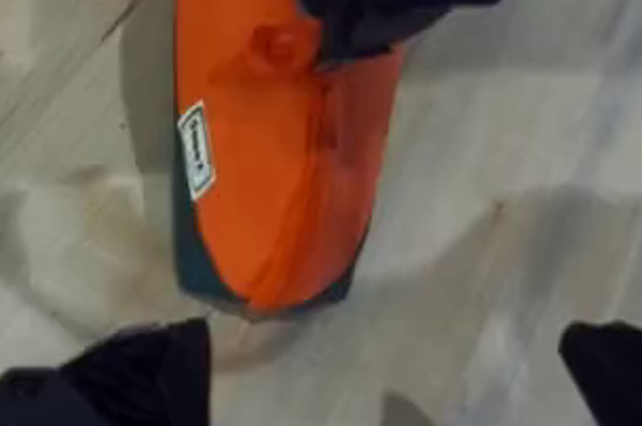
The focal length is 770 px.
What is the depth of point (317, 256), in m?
0.291
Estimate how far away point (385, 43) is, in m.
0.213
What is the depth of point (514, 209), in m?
0.383
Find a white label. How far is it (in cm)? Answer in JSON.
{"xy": [193, 129], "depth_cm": 31.2}
